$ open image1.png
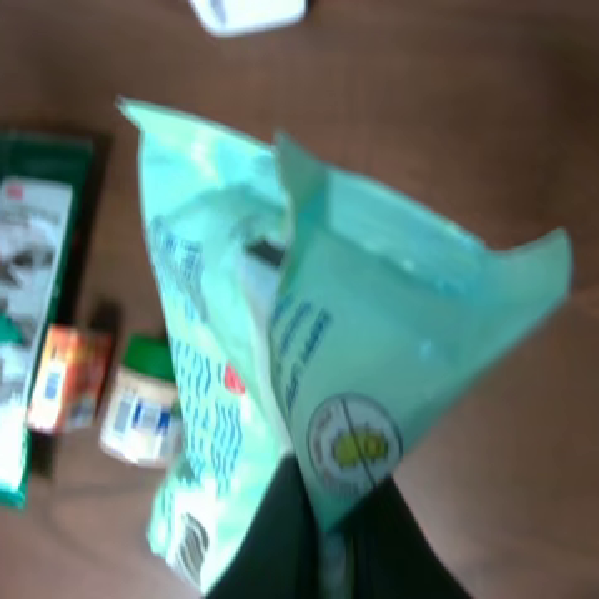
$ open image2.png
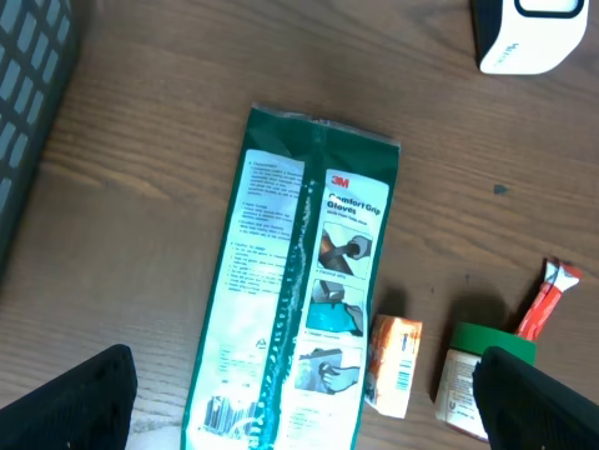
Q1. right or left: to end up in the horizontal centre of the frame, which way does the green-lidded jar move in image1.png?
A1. Right.

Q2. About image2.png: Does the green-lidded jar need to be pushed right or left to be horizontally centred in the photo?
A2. Left.

